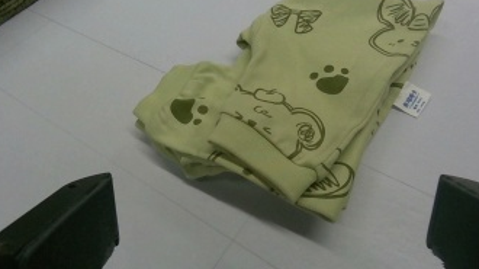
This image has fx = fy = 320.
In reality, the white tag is 0.8 inches wide.
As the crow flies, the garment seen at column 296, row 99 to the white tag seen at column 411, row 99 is 3.7 inches.
